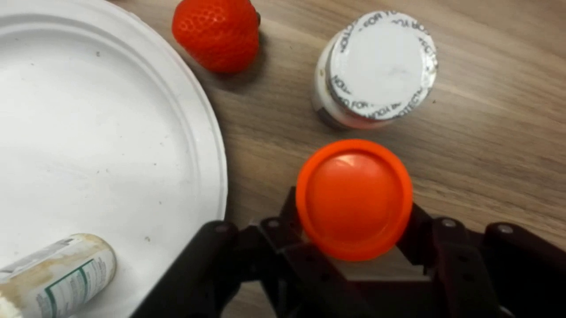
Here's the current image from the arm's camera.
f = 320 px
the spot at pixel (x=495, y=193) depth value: 8.1 inches
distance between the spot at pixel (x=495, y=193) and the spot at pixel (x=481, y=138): 1.4 inches
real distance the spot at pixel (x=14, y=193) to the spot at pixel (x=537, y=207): 13.4 inches
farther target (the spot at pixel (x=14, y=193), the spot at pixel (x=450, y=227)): the spot at pixel (x=14, y=193)
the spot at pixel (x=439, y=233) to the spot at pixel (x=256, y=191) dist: 4.6 inches
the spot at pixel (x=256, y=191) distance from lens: 8.3 inches
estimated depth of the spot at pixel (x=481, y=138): 8.0 inches
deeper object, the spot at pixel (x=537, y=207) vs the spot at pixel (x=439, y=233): the spot at pixel (x=537, y=207)
